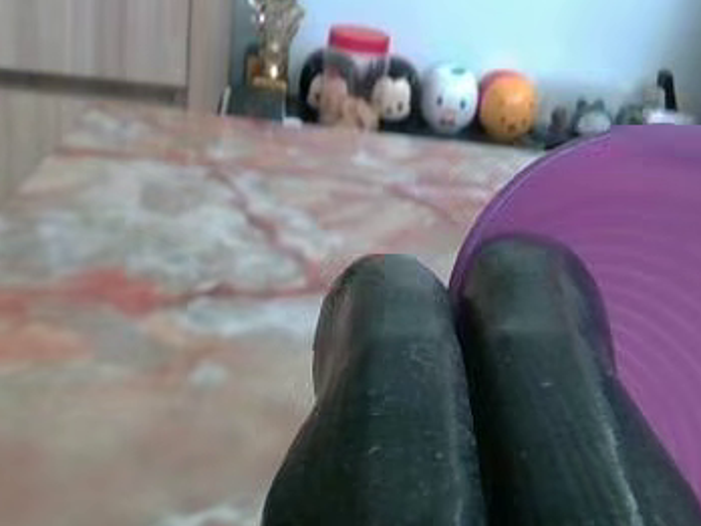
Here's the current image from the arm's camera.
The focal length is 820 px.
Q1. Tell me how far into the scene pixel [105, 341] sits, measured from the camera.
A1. 41.6 cm

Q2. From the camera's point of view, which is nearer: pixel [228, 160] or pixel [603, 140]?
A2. pixel [603, 140]

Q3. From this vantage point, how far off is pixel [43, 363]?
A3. 39.2 cm

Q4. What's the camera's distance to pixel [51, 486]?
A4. 32.0 cm

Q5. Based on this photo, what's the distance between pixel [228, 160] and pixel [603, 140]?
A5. 59.4 cm

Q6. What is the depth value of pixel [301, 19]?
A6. 136.3 cm

